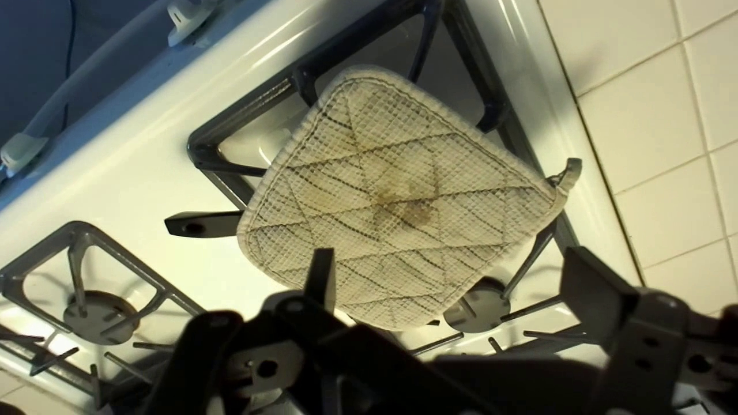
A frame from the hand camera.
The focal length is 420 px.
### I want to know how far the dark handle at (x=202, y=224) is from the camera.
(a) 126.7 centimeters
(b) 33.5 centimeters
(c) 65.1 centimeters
(b)

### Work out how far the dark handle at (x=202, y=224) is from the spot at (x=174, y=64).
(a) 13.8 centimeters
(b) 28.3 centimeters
(a)

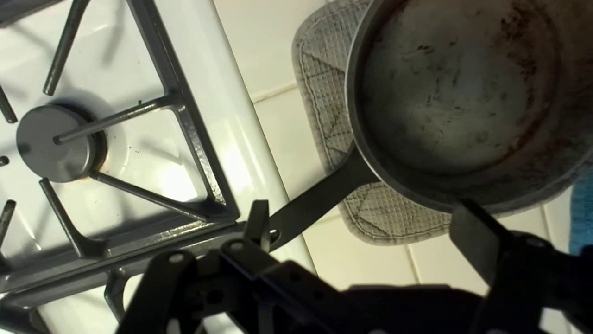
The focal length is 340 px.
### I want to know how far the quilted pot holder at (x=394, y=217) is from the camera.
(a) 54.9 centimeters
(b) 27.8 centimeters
(b)

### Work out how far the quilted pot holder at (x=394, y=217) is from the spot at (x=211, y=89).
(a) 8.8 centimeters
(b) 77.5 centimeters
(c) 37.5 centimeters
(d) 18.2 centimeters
(d)

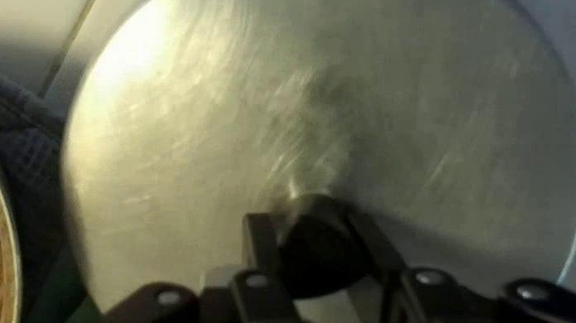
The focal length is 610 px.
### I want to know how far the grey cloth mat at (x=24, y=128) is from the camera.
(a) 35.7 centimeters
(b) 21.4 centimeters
(b)

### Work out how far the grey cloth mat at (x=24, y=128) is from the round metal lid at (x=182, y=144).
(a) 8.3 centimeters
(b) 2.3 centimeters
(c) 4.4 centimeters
(a)

